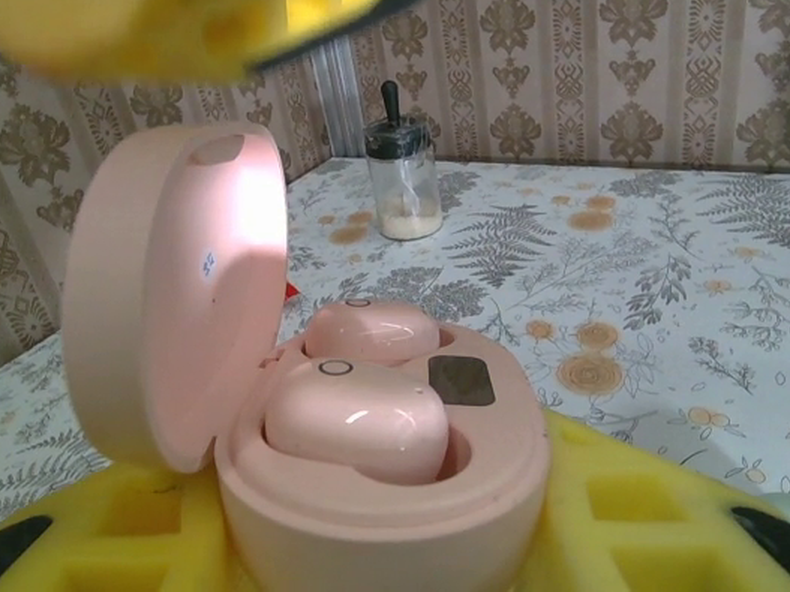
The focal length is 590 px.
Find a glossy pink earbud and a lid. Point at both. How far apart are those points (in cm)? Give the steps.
Glossy pink earbud: at (368, 418), depth: about 6.0 cm
Lid: at (179, 246), depth: about 6.8 cm
Difference across the image: about 2.8 cm
Depth difference = 6.8 - 6.0 = 0.8 cm
Total distance = sqrt(difference across the image^2 + depth difference^2) = sqrt(2.8^2 + 0.8^2) = 2.9 cm
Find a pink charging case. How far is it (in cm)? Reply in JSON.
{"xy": [174, 288], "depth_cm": 6.6}
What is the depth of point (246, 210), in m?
0.09
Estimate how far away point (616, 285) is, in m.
0.45
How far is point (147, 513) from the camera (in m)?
0.07
